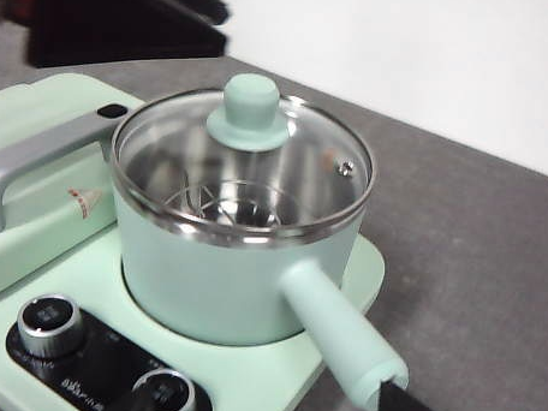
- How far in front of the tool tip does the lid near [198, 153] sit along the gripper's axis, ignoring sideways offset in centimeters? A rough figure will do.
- 26 cm.
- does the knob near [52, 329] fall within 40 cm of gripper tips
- Yes.
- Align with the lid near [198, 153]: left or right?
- Left.
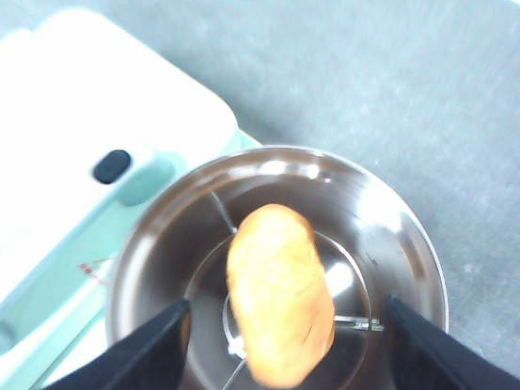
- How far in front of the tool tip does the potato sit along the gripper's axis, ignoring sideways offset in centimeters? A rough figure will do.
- 6 cm.
